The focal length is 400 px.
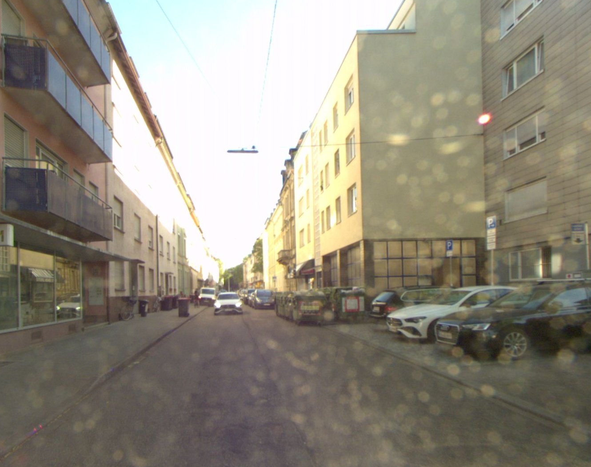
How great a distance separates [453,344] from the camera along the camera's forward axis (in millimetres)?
8628

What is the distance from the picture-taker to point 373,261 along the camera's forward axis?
800 inches

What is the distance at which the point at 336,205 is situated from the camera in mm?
25456

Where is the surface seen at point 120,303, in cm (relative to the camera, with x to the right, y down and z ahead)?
(-800, 312, 1701)

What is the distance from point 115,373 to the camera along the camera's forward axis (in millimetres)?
7092

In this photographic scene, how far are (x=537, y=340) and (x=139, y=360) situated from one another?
8.31 meters

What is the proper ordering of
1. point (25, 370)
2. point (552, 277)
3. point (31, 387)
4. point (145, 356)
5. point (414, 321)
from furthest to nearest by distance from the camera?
1. point (552, 277)
2. point (414, 321)
3. point (145, 356)
4. point (25, 370)
5. point (31, 387)

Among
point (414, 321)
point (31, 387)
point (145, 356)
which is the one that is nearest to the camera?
point (31, 387)

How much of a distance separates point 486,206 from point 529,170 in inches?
116

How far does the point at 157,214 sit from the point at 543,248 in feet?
71.2

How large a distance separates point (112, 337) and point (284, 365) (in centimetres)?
663

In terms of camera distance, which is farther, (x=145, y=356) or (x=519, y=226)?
(x=519, y=226)

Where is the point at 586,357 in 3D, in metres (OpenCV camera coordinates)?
(5.86, 2.63, 9.11)

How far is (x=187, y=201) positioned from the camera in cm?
4780

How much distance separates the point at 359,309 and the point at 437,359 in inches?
298

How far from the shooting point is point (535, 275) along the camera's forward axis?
1830 cm

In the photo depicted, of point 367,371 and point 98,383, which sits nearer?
point 98,383

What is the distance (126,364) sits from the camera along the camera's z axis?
26.2 ft

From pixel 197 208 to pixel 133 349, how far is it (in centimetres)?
5303

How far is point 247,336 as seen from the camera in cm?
1335

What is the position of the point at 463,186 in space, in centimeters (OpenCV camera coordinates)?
(773, -206, 2148)

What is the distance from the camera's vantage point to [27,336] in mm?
8827

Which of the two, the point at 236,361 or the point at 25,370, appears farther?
the point at 236,361
